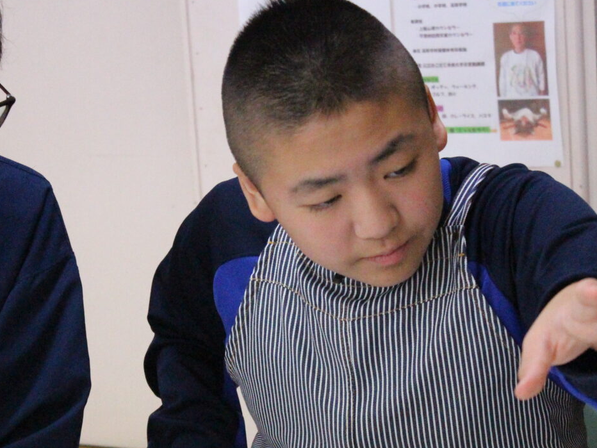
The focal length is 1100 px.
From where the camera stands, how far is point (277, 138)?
1229mm

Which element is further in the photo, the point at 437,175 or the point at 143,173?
the point at 143,173

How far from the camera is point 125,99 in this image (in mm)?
3284

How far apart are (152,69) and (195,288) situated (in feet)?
6.08

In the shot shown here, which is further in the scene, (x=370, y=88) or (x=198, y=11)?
(x=198, y=11)

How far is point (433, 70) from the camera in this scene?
8.88 feet

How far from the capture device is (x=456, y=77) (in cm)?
269

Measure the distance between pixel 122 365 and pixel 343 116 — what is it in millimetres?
2363

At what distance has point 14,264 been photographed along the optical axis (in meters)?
1.43

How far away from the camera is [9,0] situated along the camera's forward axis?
3324 millimetres

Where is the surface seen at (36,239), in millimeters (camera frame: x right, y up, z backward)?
(-352, -20, -1460)

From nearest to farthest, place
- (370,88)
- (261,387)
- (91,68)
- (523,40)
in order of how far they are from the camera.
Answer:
(370,88)
(261,387)
(523,40)
(91,68)

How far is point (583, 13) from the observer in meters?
2.58

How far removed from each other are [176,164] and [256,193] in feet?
6.49

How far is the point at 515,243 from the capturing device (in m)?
1.26

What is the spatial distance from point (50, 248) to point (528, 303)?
631 mm

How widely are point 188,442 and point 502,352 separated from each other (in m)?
0.43

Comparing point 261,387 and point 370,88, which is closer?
point 370,88

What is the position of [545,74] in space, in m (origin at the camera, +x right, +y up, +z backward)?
(0.57, 0.34, -2.62)

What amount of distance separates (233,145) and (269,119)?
111 millimetres

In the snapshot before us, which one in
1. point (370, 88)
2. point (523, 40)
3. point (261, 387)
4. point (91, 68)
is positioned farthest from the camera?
point (91, 68)

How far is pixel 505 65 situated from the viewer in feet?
8.69

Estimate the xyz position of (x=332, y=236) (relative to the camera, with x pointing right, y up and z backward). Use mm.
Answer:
(37, -13, -1207)
